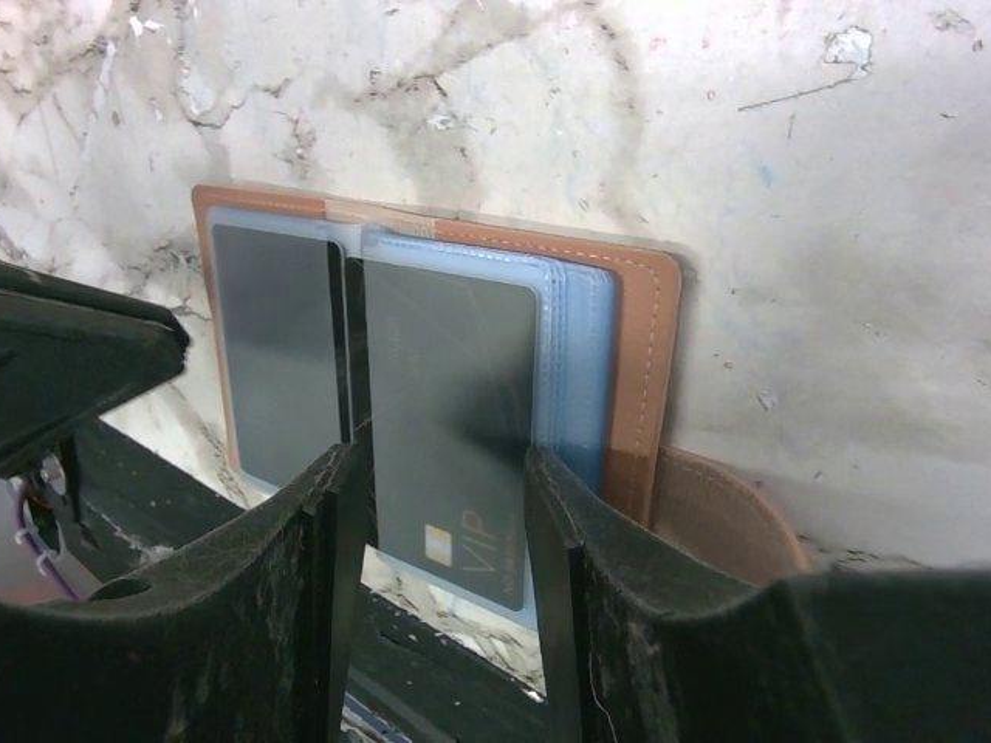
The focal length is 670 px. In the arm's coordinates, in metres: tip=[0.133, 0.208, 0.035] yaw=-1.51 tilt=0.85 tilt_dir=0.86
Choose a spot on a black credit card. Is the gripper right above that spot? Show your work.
Black credit card: pixel (451, 324)
Going straight down, the gripper lands at: (488, 437)
Gap right in the picture ≈ -0.010 m
Gap up in the picture ≈ 0.027 m
Picture right, in the arm's axes = (cos(yaw), sin(yaw)) = (cos(-1.51), sin(-1.51)) = (0.061, -0.998)
Picture up, in the arm's axes = (-sin(yaw), cos(yaw)) = (0.998, 0.061)
Move = gap right × picture right + gap up × picture up = -0.010 × (0.061, -0.998) + 0.027 × (0.998, 0.061) = (0.026, 0.012) m
Target = tip + move = (0.133, 0.208) + (0.026, 0.012) = (0.159, 0.220) m
Length of the move = √(0.026² + 0.012²) = 0.029 m
Lined up (within 0.02 m)? 0.029 ≥ 0.02, so no
